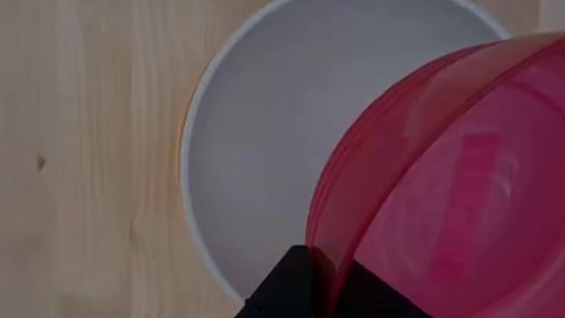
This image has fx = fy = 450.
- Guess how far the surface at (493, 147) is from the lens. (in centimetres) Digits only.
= 13.3
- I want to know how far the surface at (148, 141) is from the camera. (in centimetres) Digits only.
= 27.9
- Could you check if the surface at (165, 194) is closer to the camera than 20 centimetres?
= nope
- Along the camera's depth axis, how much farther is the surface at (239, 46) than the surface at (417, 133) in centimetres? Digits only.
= 9.3
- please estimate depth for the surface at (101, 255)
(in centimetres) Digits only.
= 27.5
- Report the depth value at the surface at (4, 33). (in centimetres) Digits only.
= 26.8
